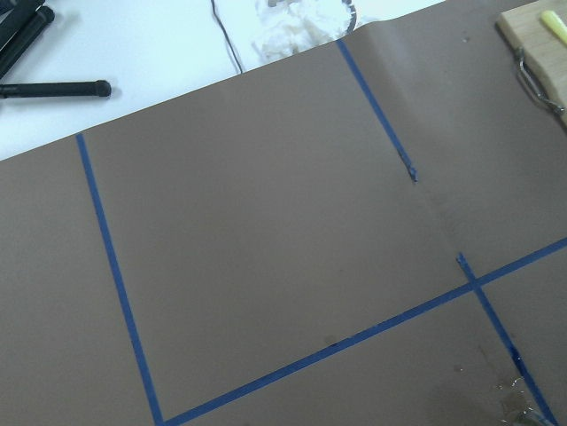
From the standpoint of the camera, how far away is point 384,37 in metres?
0.619

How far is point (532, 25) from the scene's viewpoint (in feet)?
1.979

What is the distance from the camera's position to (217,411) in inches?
18.19

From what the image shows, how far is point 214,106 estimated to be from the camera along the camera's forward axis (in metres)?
0.586

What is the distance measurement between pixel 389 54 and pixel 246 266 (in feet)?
1.236

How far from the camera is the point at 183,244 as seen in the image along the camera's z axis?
0.524 m

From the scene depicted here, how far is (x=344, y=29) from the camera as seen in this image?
0.684 meters

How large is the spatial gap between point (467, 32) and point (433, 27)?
5.1 centimetres

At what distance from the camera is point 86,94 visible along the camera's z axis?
2.242ft

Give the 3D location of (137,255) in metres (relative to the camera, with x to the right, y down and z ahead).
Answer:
(-0.184, 0.050, 0.520)

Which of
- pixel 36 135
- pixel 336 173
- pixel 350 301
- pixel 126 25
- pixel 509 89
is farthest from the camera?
pixel 126 25

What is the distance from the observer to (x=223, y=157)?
0.561 meters

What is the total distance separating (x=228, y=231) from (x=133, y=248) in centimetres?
12.1

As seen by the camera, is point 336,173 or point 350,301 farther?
point 336,173

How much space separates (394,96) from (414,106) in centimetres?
3.2

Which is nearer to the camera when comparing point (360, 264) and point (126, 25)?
point (360, 264)

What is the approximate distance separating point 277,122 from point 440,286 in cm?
30.4

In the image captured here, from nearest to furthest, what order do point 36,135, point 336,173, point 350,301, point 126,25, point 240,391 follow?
point 240,391 → point 350,301 → point 336,173 → point 36,135 → point 126,25

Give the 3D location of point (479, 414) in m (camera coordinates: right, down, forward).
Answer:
(0.218, 0.221, 0.457)

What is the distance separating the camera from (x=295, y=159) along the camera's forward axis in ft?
1.839

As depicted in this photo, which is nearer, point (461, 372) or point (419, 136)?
point (461, 372)

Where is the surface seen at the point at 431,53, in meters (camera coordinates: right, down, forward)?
(0.220, -0.240, 0.612)

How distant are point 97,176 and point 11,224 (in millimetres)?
125
